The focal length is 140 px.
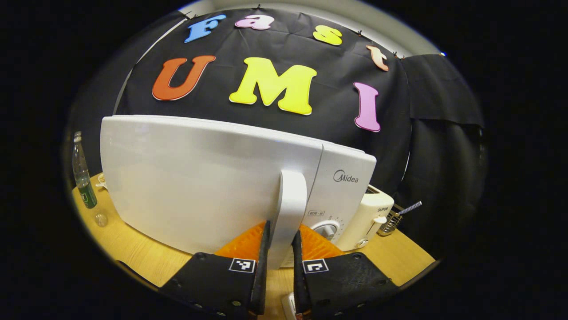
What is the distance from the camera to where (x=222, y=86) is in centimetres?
46.1

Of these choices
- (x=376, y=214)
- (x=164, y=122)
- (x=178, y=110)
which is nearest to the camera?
(x=164, y=122)

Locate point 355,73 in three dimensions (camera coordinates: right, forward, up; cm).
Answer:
(37.4, 52.0, 51.4)

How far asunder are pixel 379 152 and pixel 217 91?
2.610ft

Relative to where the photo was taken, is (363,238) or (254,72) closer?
(363,238)

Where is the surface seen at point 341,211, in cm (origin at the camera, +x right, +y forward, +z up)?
(6.5, 13.8, -6.3)

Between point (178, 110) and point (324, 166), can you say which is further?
point (178, 110)

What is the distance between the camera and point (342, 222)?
143 millimetres

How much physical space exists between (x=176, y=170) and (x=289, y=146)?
0.104 m

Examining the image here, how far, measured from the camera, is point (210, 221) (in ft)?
0.391

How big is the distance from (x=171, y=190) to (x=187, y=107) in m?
0.515

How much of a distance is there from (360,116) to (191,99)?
0.731m

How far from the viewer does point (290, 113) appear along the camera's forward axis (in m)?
0.531

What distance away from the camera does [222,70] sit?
44.6 cm

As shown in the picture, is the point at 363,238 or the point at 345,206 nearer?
the point at 345,206

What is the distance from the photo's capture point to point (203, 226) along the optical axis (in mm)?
120

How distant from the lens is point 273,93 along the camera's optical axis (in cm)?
50.9

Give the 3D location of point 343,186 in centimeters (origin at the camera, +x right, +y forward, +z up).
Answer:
(6.0, 12.8, -2.7)

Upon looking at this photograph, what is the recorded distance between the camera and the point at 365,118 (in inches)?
21.64

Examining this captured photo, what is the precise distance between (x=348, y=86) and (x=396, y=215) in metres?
0.624

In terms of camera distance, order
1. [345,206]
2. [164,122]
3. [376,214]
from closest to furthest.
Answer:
[164,122] → [345,206] → [376,214]

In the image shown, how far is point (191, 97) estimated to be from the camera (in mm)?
436

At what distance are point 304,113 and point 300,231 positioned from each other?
1.700 feet
